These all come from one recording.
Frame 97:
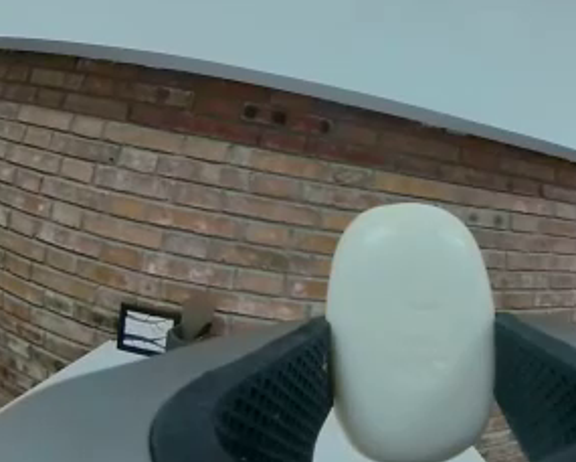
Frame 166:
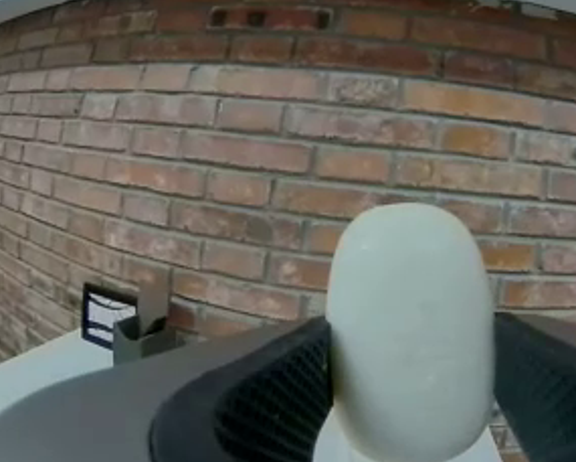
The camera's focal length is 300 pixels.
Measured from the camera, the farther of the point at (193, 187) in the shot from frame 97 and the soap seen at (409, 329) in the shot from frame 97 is the point at (193, 187) in the shot from frame 97.
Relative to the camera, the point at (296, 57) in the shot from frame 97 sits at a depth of 601mm.
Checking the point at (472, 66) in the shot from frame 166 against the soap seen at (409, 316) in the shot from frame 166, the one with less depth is the soap seen at (409, 316) in the shot from frame 166.
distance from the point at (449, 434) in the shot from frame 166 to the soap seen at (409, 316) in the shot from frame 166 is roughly 41mm
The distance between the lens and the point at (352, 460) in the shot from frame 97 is 521mm.
